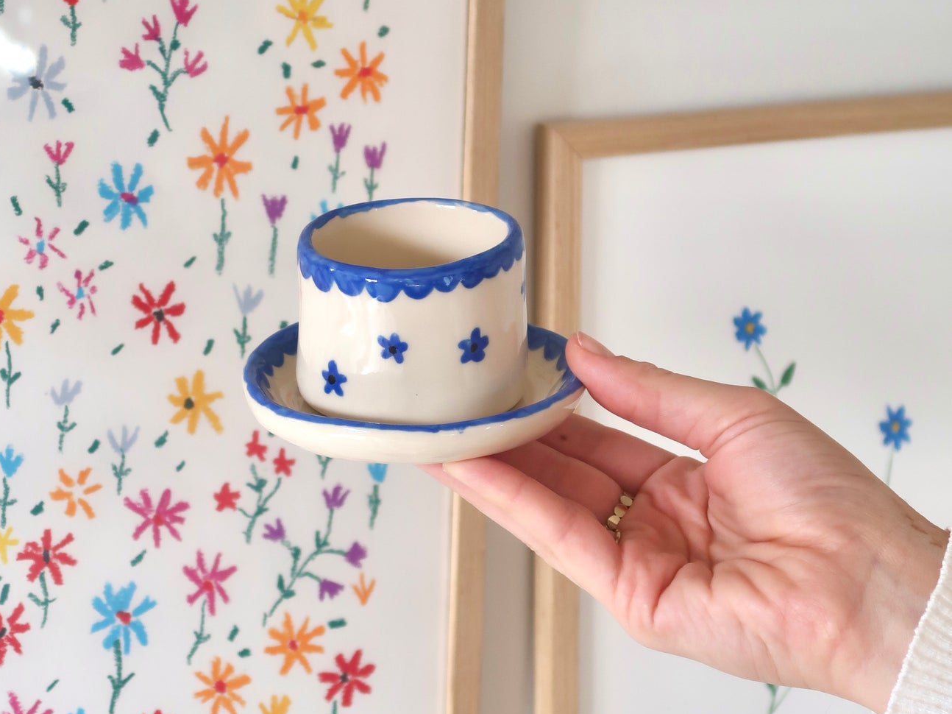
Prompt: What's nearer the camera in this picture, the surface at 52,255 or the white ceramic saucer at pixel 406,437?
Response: The white ceramic saucer at pixel 406,437, by the look of it.

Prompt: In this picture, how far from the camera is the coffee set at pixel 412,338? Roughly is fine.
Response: Around 0.66 m.

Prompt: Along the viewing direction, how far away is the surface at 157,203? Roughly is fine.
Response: I'd estimate 0.82 m.

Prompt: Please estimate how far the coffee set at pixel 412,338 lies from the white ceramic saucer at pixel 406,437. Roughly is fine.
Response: It's about 0.04 m.

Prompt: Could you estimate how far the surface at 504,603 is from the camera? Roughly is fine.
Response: Somewhere near 0.93 m.

